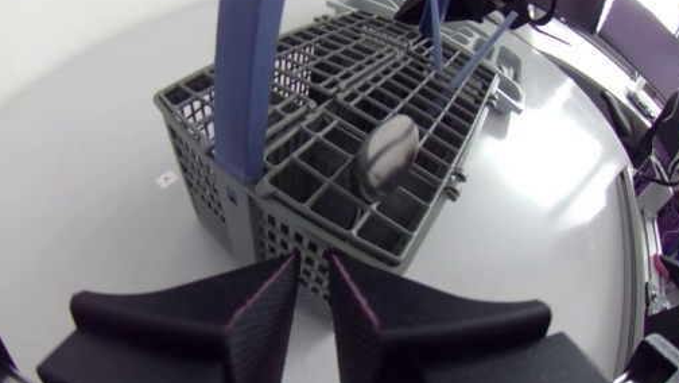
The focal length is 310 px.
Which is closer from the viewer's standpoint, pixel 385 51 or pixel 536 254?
pixel 385 51

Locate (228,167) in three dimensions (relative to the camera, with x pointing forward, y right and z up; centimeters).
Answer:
(11.3, -4.3, 0.9)

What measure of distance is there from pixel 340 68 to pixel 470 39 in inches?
17.60

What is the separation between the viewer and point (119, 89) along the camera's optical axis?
1.005ft

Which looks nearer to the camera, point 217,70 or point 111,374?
point 111,374

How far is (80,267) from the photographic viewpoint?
6.89 inches

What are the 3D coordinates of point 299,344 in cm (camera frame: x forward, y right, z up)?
(18.7, -2.5, -10.4)

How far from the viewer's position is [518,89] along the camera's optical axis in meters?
0.43

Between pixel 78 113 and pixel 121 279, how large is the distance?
24.5cm

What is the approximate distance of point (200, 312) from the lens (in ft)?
0.15

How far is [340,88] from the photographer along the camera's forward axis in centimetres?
15.9

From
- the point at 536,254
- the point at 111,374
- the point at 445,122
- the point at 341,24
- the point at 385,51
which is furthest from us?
the point at 536,254

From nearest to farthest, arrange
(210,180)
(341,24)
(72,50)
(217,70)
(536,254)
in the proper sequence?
(217,70), (210,180), (341,24), (536,254), (72,50)

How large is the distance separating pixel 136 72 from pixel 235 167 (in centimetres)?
36.3

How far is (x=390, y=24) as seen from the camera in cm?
24.0

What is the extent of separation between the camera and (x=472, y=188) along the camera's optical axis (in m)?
0.31

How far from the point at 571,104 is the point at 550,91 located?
72 millimetres

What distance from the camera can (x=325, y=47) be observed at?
19.7cm

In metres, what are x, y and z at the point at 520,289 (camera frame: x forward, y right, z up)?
(0.242, 0.172, -0.093)

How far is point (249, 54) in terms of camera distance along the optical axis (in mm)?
80

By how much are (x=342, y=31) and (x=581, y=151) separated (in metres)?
0.49

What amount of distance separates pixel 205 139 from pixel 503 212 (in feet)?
0.97

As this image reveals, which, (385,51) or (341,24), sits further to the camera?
(341,24)
